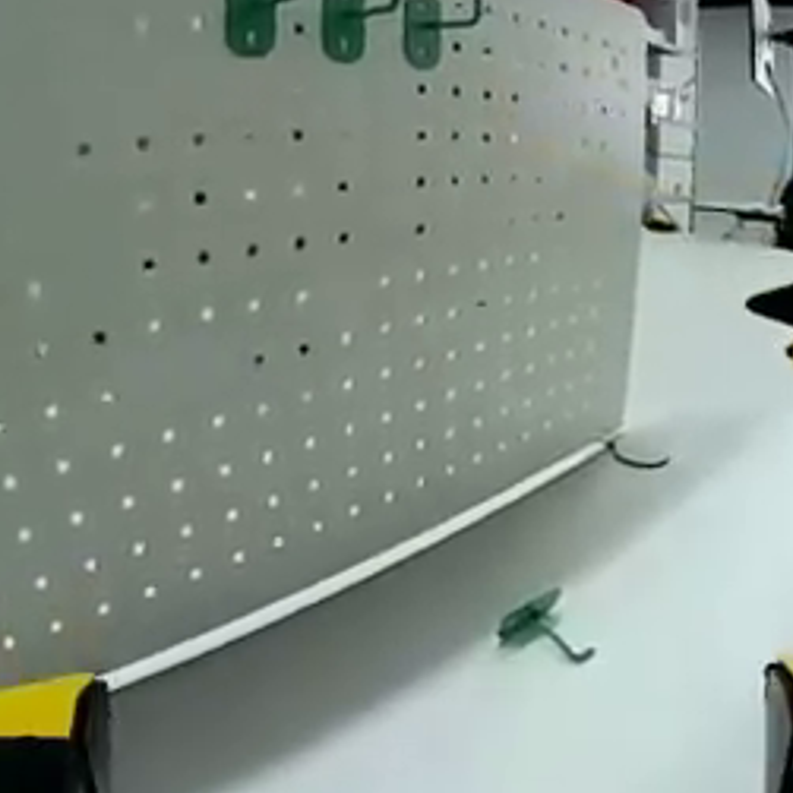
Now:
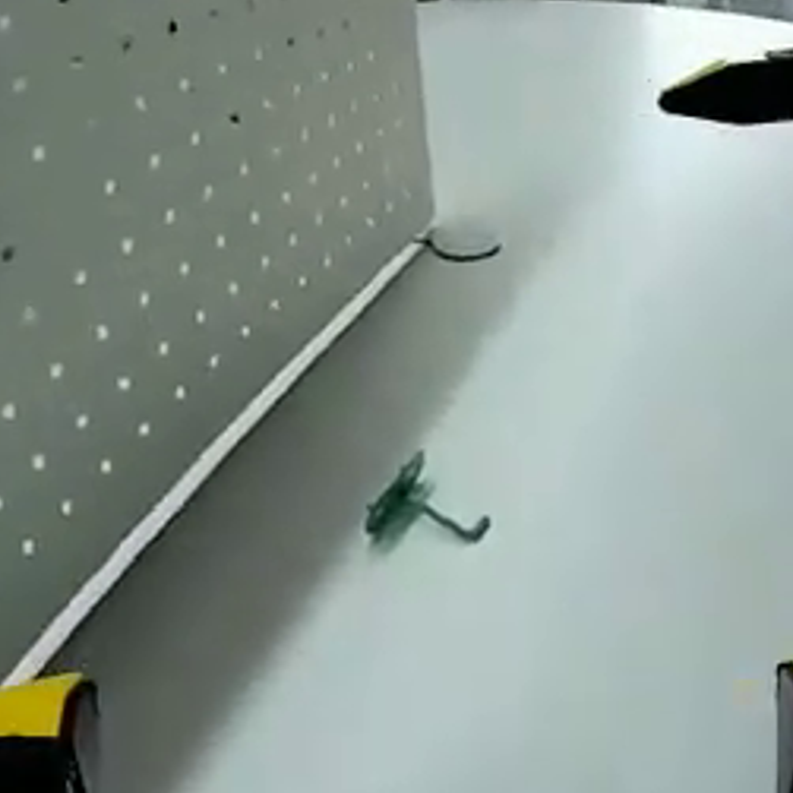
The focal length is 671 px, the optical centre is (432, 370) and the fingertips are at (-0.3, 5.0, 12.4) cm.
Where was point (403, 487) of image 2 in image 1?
[537, 611]
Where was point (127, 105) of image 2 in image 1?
[407, 274]
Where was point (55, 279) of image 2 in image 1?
[303, 387]
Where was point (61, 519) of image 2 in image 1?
[232, 564]
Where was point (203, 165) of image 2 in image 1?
[450, 334]
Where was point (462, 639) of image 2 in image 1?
[546, 728]
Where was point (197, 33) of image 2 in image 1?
[469, 232]
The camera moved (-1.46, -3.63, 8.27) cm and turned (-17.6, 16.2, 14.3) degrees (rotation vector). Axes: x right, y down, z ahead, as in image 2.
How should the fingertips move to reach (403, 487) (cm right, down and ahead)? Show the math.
Match in image 1: (537, 611)
Lens distortion: too large to triangulate
Depth ≈ 28.9 cm
Right of the camera = (x - centre x) × depth / focal length = (403 - 432) × 28.9 / 671 = -1.2 cm
Down from the camera = (y - centre y) × depth / focal length = (487 - 370) × 28.9 / 671 = 5.0 cm
Offset = (right, down, depth) - fingertips = (-1.2, 5.0, 28.9) - (-0.3, 5.0, 12.4) = (-0.9, 0.0, 16.5) cm
Between the fingers? no
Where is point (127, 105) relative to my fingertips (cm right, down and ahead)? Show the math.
Match in image 1: (407, 274)
Lens distortion: too large to triangulate
Depth ≈ 22.8 cm
Right of the camera ≈ -11.9 cm
Down from the camera ≈ -10.4 cm
Offset = (right, down, depth) - fingertips = (-11.9, -10.4, 22.8) - (-0.3, 5.0, 12.4) = (-11.6, -15.4, 10.4) cm
Between the fingers? no
